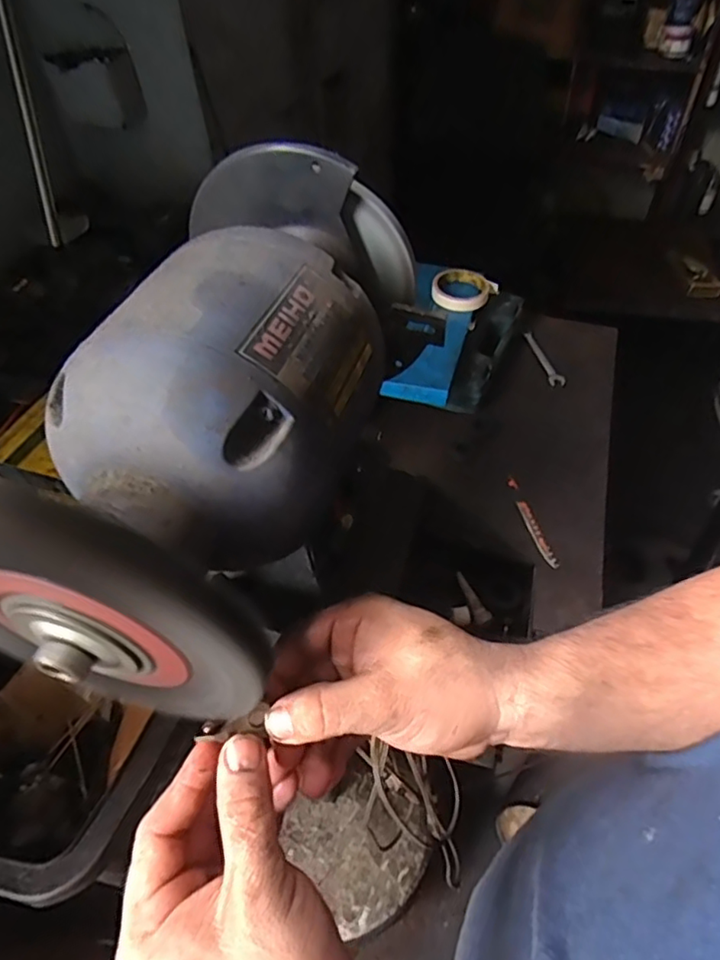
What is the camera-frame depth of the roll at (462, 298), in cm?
95.1
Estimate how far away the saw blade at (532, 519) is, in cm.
76.8
